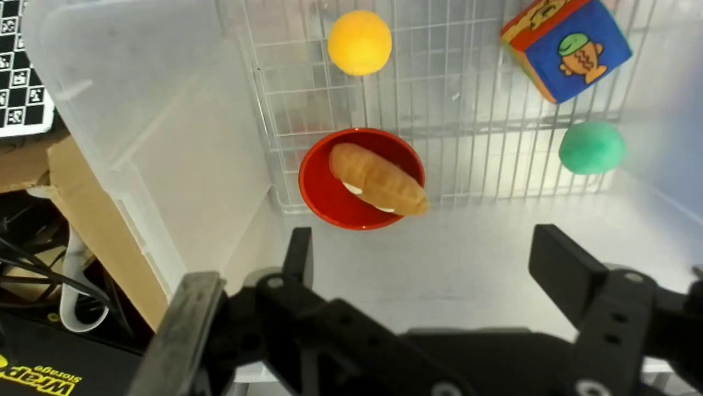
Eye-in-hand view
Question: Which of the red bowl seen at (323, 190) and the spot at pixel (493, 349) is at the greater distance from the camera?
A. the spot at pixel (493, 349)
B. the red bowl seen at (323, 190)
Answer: B

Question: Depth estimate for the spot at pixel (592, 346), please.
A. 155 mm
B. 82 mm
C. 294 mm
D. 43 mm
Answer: B

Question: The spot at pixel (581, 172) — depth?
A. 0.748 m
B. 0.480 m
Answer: B

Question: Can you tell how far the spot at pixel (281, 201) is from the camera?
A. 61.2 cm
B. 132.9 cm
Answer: A

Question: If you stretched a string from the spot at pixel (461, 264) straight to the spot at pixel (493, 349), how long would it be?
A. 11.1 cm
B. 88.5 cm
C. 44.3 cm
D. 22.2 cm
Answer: C

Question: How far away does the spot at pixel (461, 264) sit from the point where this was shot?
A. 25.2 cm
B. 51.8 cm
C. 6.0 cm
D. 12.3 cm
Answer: B

